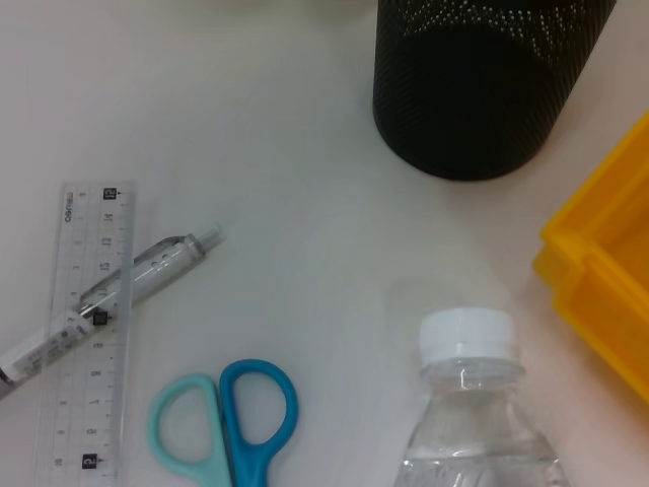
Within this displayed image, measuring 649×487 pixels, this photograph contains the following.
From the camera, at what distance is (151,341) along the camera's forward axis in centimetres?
23.6

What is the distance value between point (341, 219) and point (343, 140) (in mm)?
39

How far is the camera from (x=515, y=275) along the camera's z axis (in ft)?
0.80

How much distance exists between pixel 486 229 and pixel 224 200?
0.11 m

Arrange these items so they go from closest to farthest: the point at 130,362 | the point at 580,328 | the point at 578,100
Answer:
the point at 580,328
the point at 130,362
the point at 578,100

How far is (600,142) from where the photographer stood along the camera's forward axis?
267mm

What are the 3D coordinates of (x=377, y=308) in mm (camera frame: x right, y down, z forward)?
(18, 25, 239)

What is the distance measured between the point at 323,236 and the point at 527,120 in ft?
0.29

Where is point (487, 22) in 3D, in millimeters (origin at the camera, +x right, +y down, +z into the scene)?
(46, -65, 183)

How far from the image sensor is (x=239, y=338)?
235mm

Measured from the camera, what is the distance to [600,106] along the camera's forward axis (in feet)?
0.90

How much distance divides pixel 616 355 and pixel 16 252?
22.7cm

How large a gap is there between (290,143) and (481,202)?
0.09m

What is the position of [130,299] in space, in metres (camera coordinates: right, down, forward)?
(-0.077, 0.021, 0.236)

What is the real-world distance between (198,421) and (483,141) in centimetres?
14.9

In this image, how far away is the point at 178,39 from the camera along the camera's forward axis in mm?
297

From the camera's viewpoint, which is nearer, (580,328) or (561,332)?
(580,328)

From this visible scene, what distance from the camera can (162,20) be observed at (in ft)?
0.99

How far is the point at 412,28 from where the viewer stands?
0.20 metres

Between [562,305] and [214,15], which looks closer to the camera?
[562,305]

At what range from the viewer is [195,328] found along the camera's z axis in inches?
9.35

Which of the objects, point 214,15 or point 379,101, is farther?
point 214,15

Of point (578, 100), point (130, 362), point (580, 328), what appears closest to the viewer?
point (580, 328)
